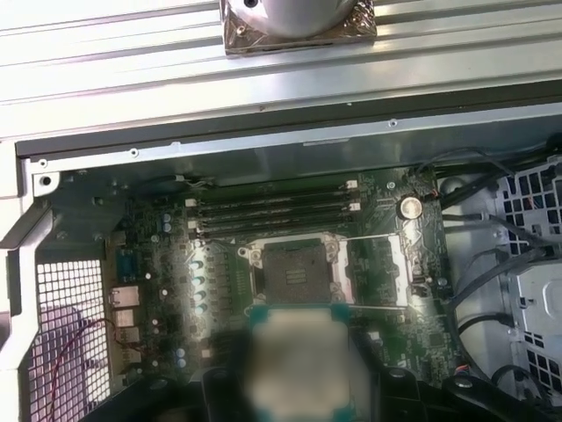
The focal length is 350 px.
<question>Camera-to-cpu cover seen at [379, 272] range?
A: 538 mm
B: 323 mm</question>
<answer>B</answer>
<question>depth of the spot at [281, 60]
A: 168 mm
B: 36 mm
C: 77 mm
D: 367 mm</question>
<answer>D</answer>
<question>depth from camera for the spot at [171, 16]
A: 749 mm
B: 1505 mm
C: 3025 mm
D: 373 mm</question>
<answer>D</answer>
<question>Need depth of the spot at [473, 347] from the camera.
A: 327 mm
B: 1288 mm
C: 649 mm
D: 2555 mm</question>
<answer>A</answer>
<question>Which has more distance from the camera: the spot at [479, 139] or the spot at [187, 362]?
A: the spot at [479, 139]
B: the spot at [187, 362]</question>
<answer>B</answer>
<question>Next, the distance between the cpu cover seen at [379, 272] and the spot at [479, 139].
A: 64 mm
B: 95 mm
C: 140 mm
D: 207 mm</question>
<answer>C</answer>
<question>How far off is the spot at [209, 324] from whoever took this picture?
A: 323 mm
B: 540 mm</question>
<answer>A</answer>
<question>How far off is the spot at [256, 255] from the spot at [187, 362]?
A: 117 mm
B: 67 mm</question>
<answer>A</answer>
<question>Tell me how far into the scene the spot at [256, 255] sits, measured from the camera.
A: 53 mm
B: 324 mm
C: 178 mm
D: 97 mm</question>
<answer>B</answer>
